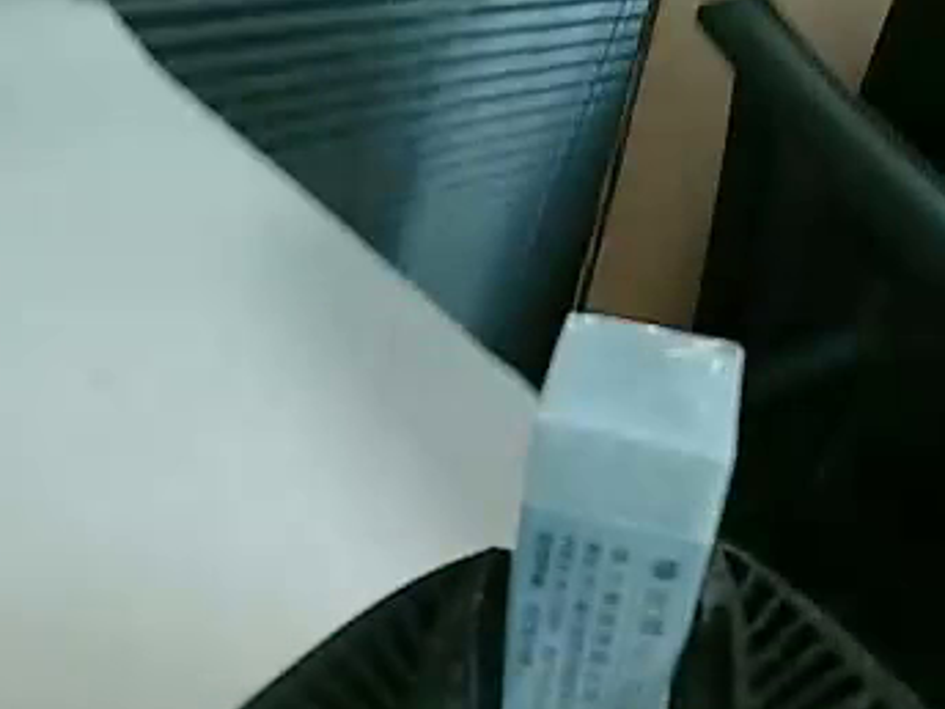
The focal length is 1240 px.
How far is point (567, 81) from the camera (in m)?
1.144
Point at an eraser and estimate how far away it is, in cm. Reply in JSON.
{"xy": [608, 537], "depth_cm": 11.9}
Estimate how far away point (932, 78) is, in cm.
134.2
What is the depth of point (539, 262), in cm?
127.7
